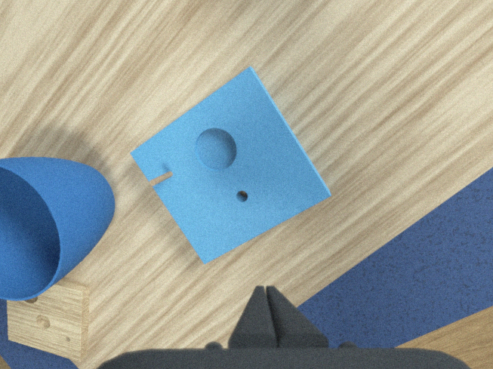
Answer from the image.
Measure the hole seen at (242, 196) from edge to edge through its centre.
approximately 0.009 m
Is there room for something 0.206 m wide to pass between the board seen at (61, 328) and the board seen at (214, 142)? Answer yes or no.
no
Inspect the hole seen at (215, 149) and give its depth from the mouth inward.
approximately 0.005 m
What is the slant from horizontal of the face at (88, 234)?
approximately 84 deg
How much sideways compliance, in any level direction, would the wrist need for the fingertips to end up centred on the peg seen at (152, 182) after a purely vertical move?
approximately 0.089 m
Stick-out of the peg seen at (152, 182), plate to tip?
approximately 0.029 m
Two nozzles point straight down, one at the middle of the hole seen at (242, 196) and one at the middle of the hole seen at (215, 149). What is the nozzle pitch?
approximately 0.040 m
